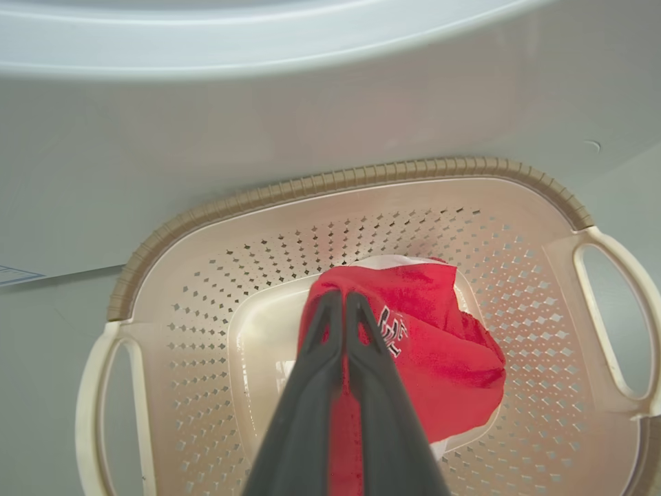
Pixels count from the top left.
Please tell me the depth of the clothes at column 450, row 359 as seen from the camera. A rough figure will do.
206 mm
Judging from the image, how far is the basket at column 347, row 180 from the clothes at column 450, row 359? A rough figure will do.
126 mm
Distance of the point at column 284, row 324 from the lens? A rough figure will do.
310 mm
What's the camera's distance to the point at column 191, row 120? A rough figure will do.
134 mm
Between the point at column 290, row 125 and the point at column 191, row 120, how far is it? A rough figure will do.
41 mm
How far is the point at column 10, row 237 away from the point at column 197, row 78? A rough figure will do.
171 mm
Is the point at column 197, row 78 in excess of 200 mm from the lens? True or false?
false
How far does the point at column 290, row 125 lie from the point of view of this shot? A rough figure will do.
150 mm
